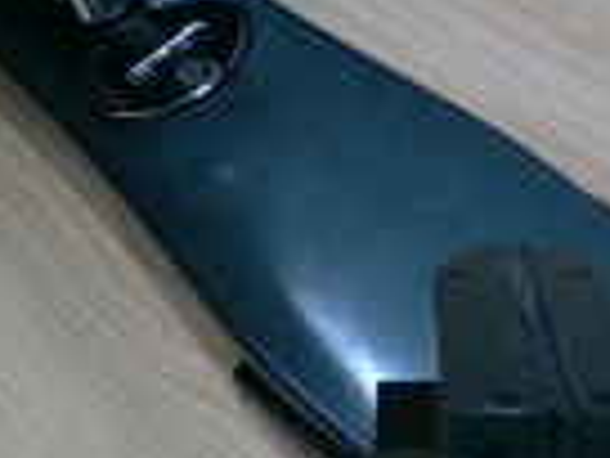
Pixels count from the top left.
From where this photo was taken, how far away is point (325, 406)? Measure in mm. 116mm
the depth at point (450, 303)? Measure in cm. 8.9cm
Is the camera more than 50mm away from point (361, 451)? yes
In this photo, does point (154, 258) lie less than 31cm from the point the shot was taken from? yes
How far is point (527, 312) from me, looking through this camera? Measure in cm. 8.7cm
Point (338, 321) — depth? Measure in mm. 124mm
